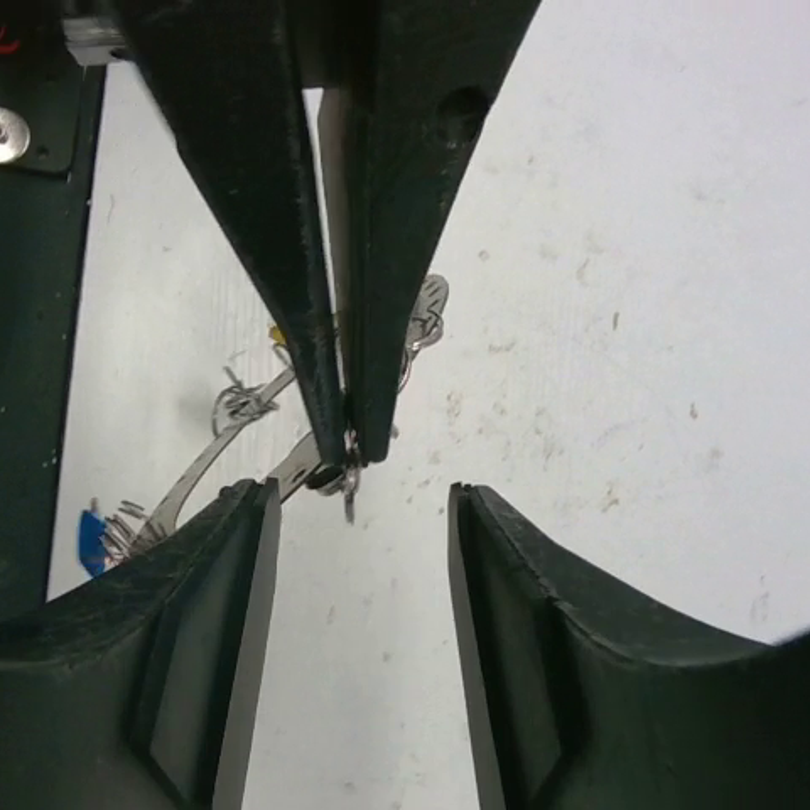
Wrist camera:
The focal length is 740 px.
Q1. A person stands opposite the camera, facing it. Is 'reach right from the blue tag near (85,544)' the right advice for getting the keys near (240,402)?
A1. No

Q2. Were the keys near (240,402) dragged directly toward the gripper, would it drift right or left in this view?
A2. Right

